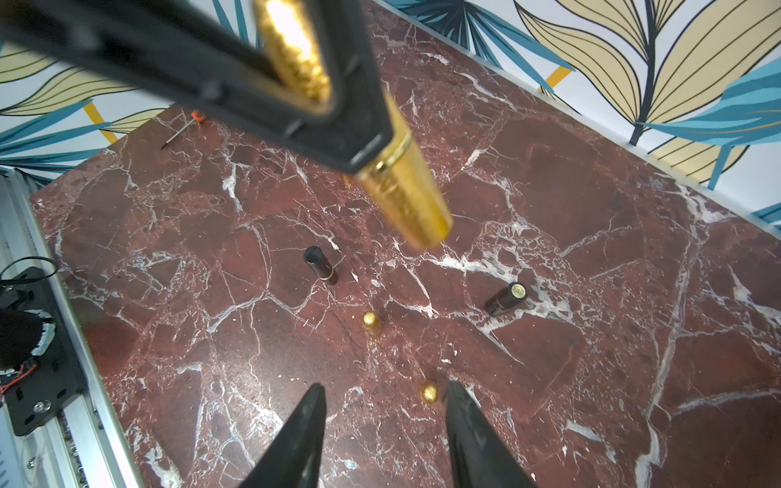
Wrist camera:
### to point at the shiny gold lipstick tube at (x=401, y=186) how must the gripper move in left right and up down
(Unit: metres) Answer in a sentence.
For the TCP to aim directly at the shiny gold lipstick tube at (x=401, y=186), the required in-plane correction is 0.004 m right and 0.066 m up.

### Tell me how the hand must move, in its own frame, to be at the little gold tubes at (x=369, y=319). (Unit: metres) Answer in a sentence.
Move the gripper 0.016 m left, 0.095 m down and 0.144 m forward.

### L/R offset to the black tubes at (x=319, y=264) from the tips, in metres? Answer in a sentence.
The lateral move that lines the hand up with the black tubes at (x=319, y=264) is 0.069 m left.

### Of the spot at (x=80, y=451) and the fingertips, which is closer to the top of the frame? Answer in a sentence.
The fingertips are nearer the top of the frame than the spot at (x=80, y=451).

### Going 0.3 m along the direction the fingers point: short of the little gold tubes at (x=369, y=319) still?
No.

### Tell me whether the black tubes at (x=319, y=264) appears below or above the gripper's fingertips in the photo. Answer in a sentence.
In the photo, the black tubes at (x=319, y=264) is above the gripper's fingertips.

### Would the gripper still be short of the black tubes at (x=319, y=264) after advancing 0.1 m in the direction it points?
Yes.

